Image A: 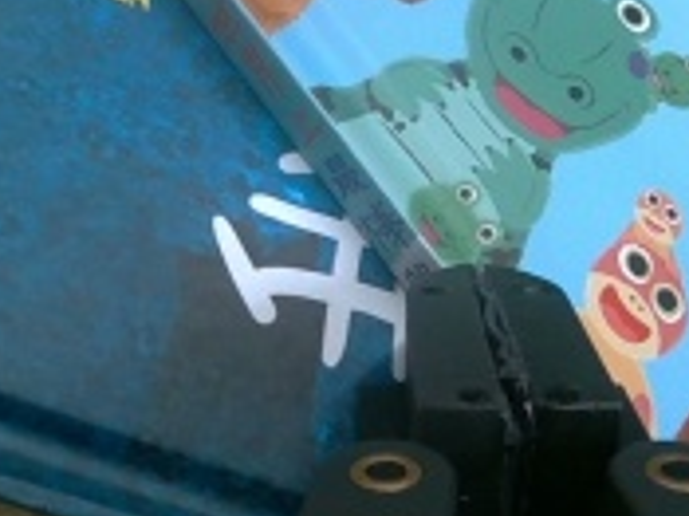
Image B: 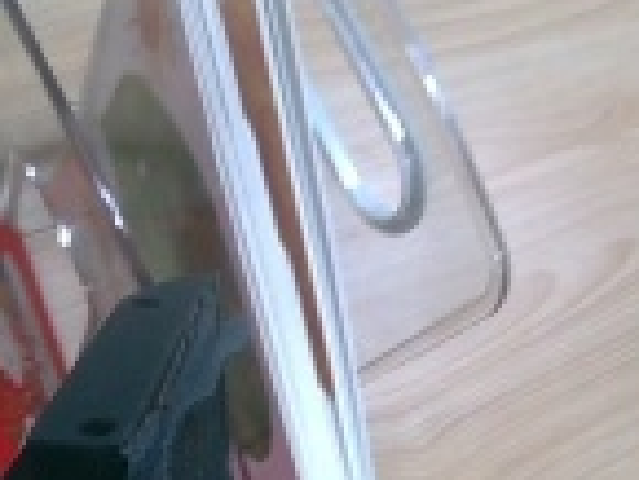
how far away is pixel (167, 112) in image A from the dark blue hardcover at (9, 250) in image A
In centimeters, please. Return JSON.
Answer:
{"estimate_cm": 2.7}
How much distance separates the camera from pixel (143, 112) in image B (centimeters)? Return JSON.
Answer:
{"estimate_cm": 27.9}
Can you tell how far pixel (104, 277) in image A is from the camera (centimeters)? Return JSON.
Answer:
{"estimate_cm": 10.2}
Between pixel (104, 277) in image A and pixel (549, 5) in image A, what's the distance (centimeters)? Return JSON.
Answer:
{"estimate_cm": 7.7}
